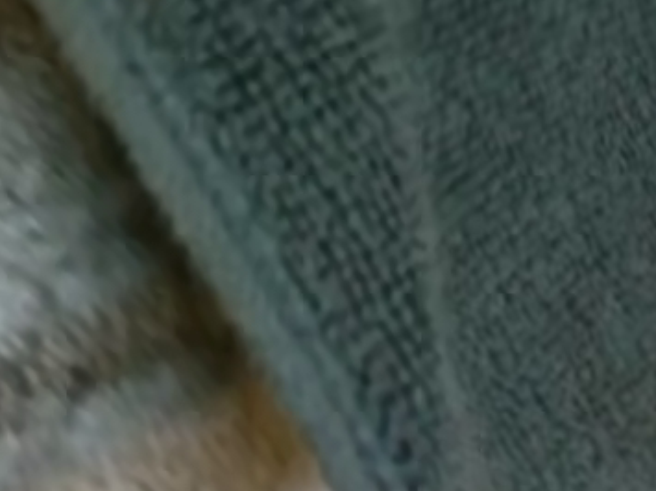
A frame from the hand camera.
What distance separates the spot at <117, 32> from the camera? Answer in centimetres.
Around 9.7 centimetres.
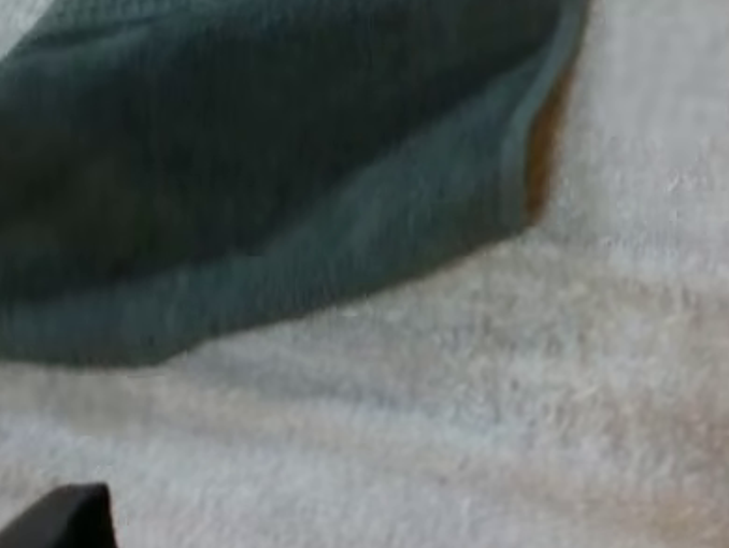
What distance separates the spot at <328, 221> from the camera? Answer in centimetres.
Around 41.1 centimetres.
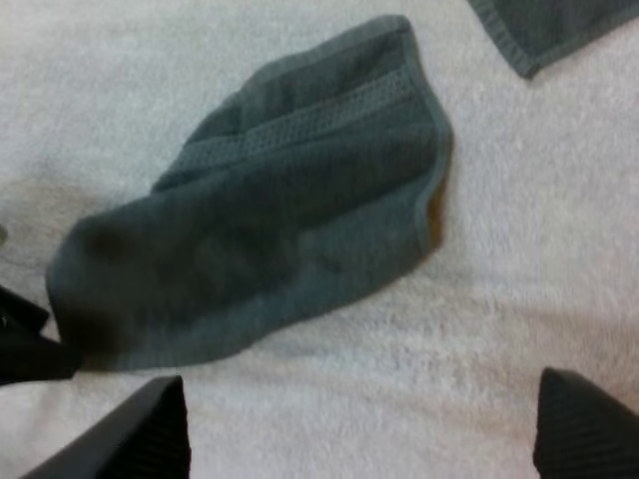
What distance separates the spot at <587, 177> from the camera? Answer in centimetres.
Around 38.5 centimetres.
